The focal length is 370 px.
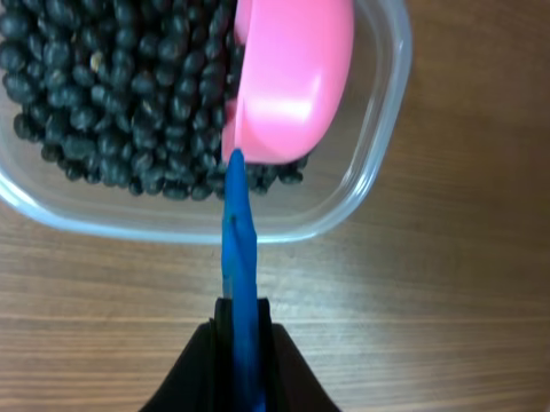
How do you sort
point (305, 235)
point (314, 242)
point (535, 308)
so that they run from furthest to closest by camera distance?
point (535, 308)
point (314, 242)
point (305, 235)

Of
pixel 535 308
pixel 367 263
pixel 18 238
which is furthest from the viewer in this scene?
pixel 535 308

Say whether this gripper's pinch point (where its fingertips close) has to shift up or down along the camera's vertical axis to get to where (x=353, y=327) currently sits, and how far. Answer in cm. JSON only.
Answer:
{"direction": "down", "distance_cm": 6.6}

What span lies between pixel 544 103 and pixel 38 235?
1.145 feet

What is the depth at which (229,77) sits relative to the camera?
145 mm

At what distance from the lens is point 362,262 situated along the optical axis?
288 mm

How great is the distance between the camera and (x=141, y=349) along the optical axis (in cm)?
25.7

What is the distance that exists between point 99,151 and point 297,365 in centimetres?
11.2

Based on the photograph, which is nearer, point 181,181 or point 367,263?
point 181,181

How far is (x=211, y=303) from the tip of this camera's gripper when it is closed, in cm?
17.3

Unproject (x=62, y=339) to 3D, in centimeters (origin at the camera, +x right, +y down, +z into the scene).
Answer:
(-14.1, 8.9, 23.3)

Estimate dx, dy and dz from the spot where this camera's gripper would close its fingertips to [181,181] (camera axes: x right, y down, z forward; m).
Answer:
(-0.032, -0.045, 0.063)

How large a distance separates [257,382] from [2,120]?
0.401 ft

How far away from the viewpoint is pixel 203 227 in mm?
153

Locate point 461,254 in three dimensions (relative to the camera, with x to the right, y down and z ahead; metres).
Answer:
(0.152, 0.040, 0.318)

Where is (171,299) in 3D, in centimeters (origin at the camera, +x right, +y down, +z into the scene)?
(-7.1, 6.4, 24.8)

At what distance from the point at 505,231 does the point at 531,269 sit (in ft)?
0.202

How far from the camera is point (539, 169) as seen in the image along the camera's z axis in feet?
1.003

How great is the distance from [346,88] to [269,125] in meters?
0.115

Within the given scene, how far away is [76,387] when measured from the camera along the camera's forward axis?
252 millimetres

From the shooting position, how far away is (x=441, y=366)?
1.229 ft

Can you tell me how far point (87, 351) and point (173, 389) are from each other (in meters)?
0.226

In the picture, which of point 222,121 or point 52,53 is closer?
point 52,53

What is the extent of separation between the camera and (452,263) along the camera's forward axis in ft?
1.046

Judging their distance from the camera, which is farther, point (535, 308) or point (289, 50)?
point (535, 308)

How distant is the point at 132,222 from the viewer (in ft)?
0.471

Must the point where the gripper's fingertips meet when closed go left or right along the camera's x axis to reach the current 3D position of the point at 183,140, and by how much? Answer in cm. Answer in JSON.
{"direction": "left", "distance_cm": 2.9}
